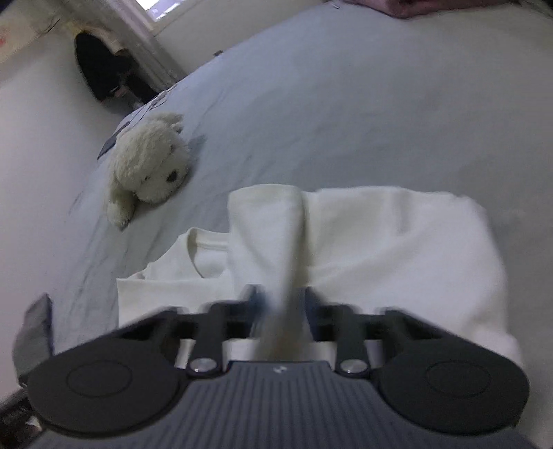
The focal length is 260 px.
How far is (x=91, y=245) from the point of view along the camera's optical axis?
17.96 inches

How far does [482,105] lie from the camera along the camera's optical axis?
0.18 m

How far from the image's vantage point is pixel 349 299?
0.14 m

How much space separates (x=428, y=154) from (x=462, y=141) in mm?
40

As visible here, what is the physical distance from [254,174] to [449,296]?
23.6cm

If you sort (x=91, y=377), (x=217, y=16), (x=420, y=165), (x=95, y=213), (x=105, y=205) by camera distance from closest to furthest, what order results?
(x=91, y=377) < (x=420, y=165) < (x=105, y=205) < (x=95, y=213) < (x=217, y=16)

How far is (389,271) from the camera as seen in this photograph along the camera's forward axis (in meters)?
0.14

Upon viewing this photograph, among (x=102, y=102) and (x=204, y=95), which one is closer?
(x=204, y=95)

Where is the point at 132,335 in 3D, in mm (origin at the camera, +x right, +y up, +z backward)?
(-47, -34, -69)

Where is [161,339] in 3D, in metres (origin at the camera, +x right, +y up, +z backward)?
(-0.034, -0.032, -0.065)

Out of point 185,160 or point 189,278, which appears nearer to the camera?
point 189,278

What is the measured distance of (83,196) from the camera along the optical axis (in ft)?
2.67

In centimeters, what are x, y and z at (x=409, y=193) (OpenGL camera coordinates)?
(8.6, 2.4, -15.4)

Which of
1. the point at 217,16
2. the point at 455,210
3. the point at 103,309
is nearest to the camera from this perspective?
the point at 455,210

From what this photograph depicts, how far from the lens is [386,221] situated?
15.2 centimetres

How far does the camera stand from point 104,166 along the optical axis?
854 mm

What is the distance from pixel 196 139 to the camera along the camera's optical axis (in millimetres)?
444

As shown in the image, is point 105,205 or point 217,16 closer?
point 105,205

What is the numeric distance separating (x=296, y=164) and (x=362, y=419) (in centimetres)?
24.9

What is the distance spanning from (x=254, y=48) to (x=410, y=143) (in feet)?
2.56

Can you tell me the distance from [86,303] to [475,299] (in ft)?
1.64

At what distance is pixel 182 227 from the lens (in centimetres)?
30.5

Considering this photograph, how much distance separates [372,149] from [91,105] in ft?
7.78
